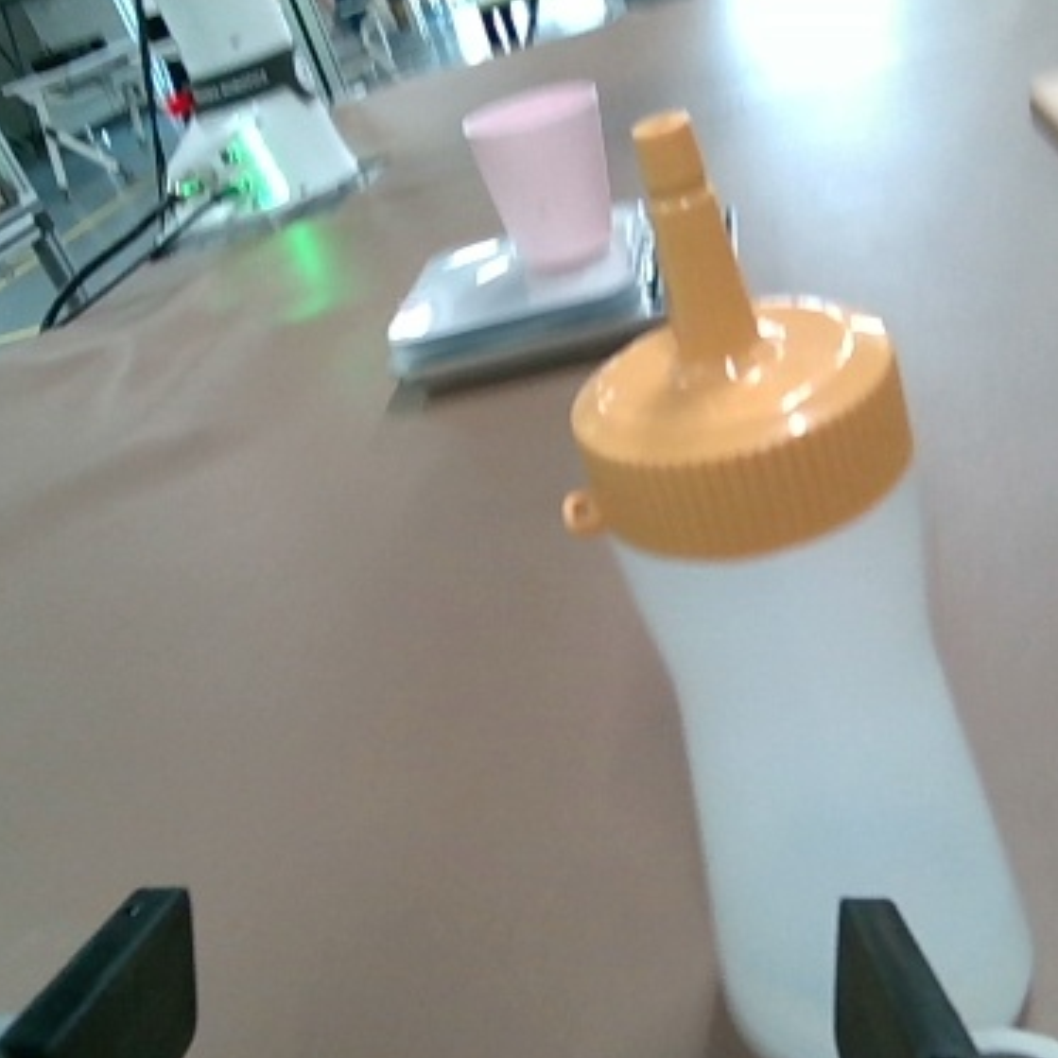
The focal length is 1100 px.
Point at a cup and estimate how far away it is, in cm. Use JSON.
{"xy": [537, 143], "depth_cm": 57.4}
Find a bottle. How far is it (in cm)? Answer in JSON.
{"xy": [744, 435], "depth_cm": 15.5}
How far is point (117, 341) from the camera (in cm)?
89.4
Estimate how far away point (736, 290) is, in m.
0.165
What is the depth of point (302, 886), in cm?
32.5
